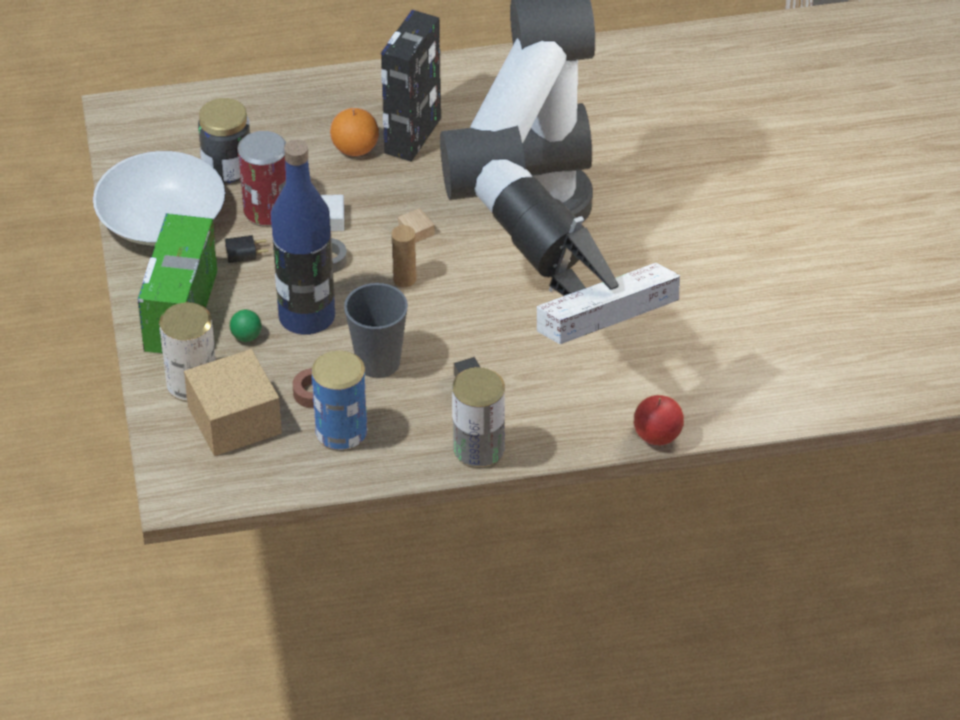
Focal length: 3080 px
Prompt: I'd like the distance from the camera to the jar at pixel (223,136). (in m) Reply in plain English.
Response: It's roughly 4.19 m from the lens.

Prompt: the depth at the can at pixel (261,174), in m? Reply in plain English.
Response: About 4.12 m.

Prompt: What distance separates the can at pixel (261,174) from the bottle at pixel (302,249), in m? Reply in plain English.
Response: I'd say 0.22 m.

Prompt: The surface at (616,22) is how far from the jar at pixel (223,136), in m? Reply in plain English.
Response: roughly 1.49 m

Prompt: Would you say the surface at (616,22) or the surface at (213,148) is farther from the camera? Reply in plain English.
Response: Looks like the surface at (616,22).

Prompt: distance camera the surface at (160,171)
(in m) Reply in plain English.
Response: Estimated at 4.24 m.

